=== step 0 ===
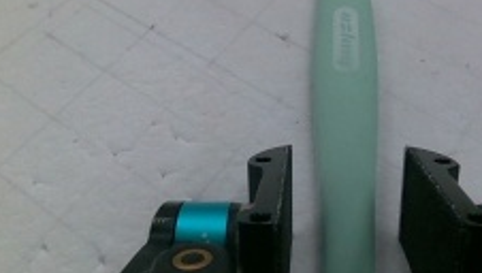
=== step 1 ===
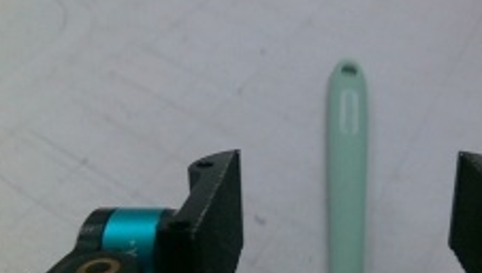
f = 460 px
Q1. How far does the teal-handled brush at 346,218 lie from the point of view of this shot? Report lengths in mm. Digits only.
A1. 152

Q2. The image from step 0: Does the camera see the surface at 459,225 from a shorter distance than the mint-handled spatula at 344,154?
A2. Yes

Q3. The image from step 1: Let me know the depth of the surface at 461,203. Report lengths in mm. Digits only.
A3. 100

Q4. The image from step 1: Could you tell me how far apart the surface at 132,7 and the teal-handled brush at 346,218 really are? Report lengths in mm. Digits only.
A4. 144

